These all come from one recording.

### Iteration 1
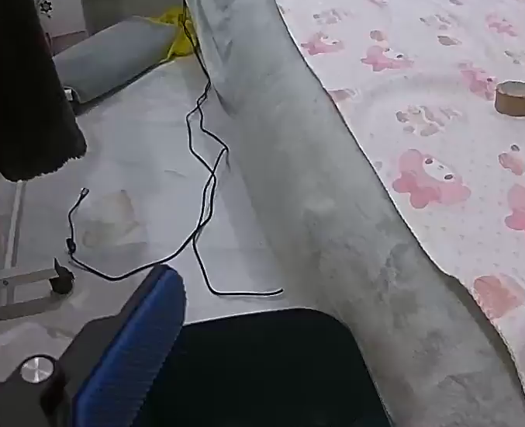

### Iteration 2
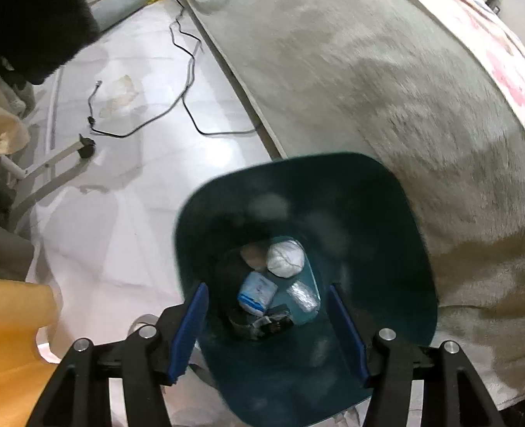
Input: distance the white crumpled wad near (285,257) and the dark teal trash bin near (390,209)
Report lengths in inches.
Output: 9.3 inches.
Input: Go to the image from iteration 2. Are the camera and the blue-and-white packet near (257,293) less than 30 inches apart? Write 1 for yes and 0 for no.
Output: 1
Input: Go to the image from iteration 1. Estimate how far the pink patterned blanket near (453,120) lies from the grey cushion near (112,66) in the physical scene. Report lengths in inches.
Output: 47.8 inches.
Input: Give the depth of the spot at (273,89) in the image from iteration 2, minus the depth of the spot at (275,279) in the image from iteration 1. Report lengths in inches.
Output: -19.5 inches.
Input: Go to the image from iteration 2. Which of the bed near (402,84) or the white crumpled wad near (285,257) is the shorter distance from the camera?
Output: The bed.
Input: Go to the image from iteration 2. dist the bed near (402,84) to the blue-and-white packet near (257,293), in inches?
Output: 14.5 inches.
